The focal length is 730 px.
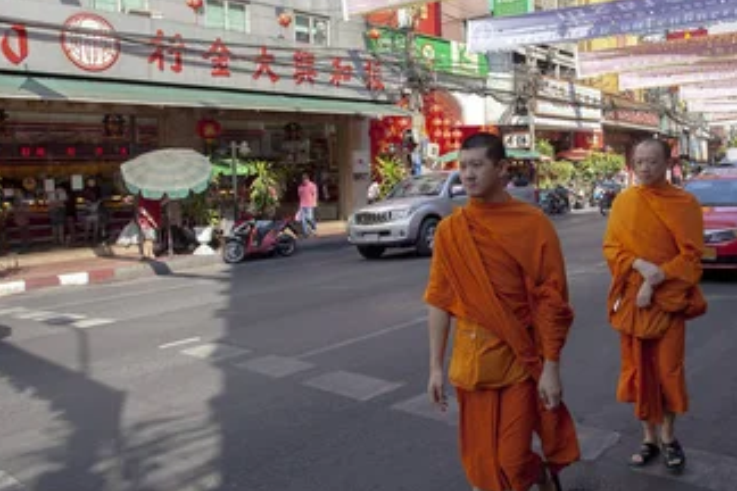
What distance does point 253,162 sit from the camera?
63.2 feet

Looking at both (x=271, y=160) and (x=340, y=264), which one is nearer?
(x=340, y=264)

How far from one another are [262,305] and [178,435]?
486 cm

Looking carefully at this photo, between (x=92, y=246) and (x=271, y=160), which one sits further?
(x=271, y=160)

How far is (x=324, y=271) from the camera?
13239 mm

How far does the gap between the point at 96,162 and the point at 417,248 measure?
884 centimetres

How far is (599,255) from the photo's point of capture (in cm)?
1297

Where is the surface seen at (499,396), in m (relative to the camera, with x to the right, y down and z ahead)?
(0.53, 0.61, 2.92)

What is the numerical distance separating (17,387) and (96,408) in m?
1.16

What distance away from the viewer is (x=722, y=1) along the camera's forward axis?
13.2 m

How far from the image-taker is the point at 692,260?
361cm

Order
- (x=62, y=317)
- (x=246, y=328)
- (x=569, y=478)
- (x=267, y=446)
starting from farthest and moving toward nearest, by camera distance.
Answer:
(x=62, y=317) > (x=246, y=328) > (x=267, y=446) > (x=569, y=478)

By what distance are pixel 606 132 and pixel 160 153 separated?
116 ft

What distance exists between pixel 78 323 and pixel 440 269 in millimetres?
7574

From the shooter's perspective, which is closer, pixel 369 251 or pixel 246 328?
pixel 246 328

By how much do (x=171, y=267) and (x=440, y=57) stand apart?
46.7 feet

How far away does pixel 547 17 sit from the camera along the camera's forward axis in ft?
53.0

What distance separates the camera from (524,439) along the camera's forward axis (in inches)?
114

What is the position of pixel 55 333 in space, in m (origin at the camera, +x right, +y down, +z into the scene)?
(-3.44, 0.96, 9.03)

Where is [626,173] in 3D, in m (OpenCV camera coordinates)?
(11.44, -3.17, 30.92)

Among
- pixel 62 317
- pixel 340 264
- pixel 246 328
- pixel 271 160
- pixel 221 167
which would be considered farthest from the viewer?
pixel 271 160

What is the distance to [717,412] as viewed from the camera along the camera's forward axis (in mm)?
4546

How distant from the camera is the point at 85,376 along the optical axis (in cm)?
687
